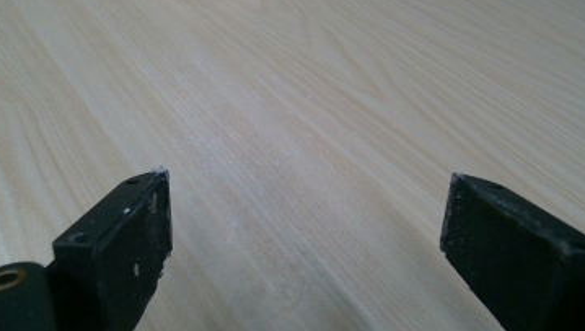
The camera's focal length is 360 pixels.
the spot at (194,52)-the spot at (30,232) closer to camera ... The spot at (30,232)
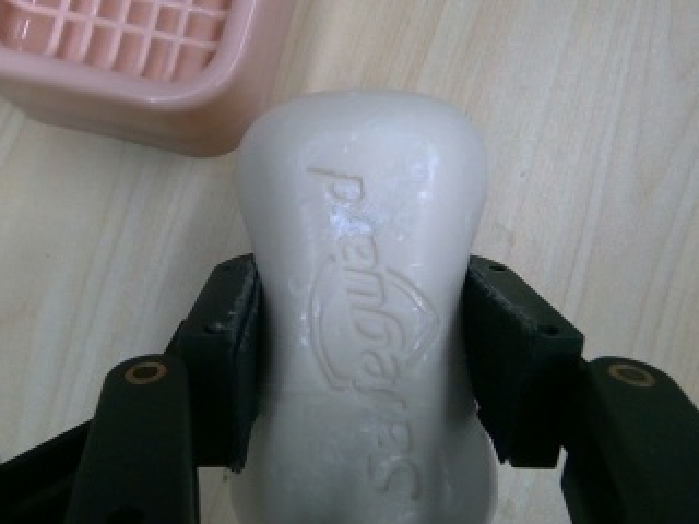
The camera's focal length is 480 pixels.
the spot at (433,317)-the spot at (387,36) closer to camera ... The spot at (433,317)
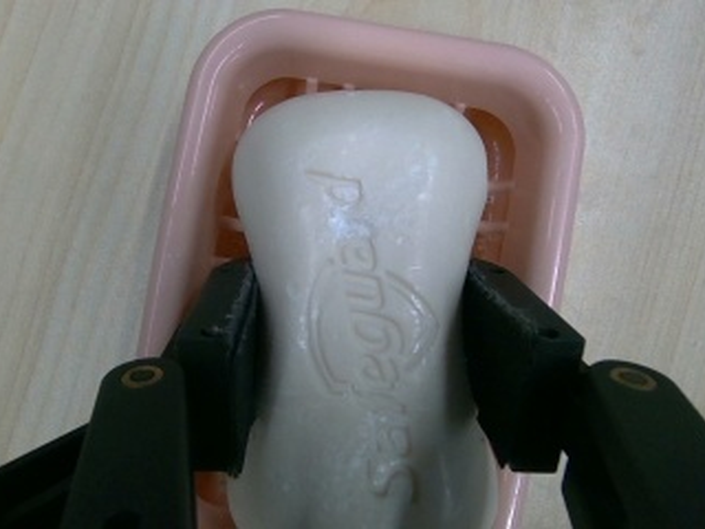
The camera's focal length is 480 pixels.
the spot at (67,87)-the spot at (188,327) closer to camera ... The spot at (188,327)
